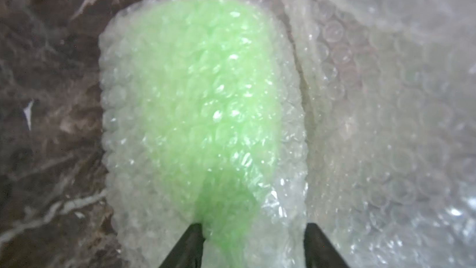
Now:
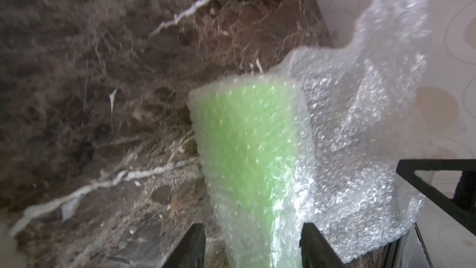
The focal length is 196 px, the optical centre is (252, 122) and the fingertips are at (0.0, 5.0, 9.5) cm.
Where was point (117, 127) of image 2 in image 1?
[40, 149]
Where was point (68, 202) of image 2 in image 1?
out of view
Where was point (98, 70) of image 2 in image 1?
[4, 82]
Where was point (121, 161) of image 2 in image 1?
[52, 191]
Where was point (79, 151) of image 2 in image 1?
out of view
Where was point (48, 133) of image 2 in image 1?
out of view
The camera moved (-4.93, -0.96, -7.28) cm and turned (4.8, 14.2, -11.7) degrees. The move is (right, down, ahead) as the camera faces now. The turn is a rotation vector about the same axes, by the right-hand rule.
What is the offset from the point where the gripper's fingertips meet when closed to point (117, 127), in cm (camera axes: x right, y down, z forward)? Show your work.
In image 1: (40, 149)
Lens distortion: small
With the camera's turn undone = (40, 149) rotated by (-4.8, -14.2, 11.7) degrees = (-115, 112)
Parallax in x = -115 - 117 = -232 px
Pixels from centre = -115 - 252 = -367 px
Depth = (focal length · move right - pixels from centre · move ahead) / parallax = (196 · (-4.93) - (-367) · (-7.28)) / (-232) = (-966.28 - 2671.76) / (-232) = -3638.04 / (-232) = 15.7 cm
Right of the camera = (x - centre x) · depth / focal length = (117 - 252) · 15.7 / 196 = -10.8 cm
Down from the camera = (y - centre y) · depth / focal length = (127 - 122) · 15.7 / 196 = 0.4 cm
Offset = (right, down, depth) - fingertips = (-10.8, 0.4, 15.7) - (0.0, 5.0, 9.5) = (-10.8, -4.6, 6.2) cm
Between the fingers? no
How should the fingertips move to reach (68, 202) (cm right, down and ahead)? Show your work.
In image 1: out of view, so can't triangulate
Depth ≈ 13.4 cm
Right of the camera ≈ -12.6 cm
Down from the camera ≈ 5.1 cm
Offset = (right, down, depth) - fingertips = (-12.6, 5.1, 13.4) - (0.0, 5.0, 9.5) = (-12.6, 0.1, 3.9) cm
Between the fingers? no
